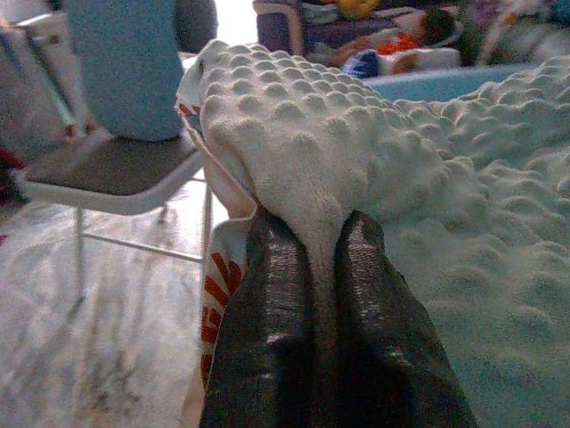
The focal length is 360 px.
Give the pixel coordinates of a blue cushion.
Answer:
(125, 62)

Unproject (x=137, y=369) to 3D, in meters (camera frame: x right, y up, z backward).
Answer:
(-0.360, -0.363, -0.863)

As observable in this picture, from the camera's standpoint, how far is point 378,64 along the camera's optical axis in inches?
47.48

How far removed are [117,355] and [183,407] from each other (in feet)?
0.818

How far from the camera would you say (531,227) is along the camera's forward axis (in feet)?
0.398

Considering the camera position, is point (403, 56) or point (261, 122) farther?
point (403, 56)

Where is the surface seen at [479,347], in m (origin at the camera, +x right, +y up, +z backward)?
(0.042, -0.029, -0.081)

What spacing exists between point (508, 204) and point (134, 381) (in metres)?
0.921

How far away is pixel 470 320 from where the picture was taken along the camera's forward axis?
8.5cm

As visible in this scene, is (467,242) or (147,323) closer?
(467,242)

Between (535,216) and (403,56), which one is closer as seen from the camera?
(535,216)

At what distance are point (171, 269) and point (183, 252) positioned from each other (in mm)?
70

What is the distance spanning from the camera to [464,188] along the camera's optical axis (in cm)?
12.5

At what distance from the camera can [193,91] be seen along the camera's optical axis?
0.557ft

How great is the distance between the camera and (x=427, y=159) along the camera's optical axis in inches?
4.78

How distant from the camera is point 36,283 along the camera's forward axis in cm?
109.6

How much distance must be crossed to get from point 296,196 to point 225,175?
3.2cm

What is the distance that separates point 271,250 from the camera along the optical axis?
0.228 feet
